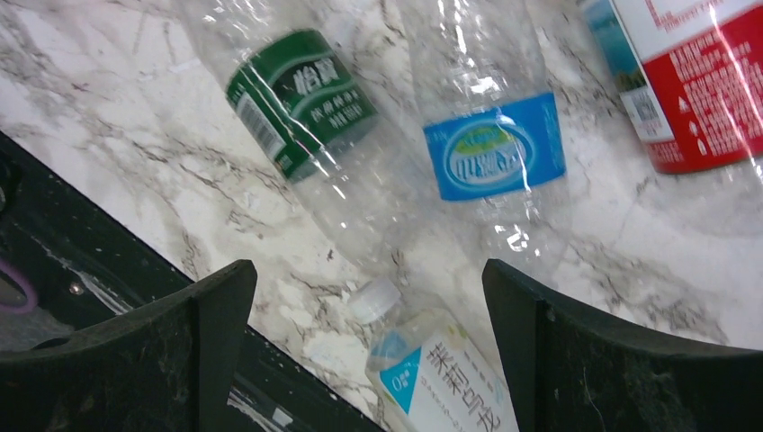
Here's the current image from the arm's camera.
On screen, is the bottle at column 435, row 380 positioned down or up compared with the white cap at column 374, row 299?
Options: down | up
down
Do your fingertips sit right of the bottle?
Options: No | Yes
No
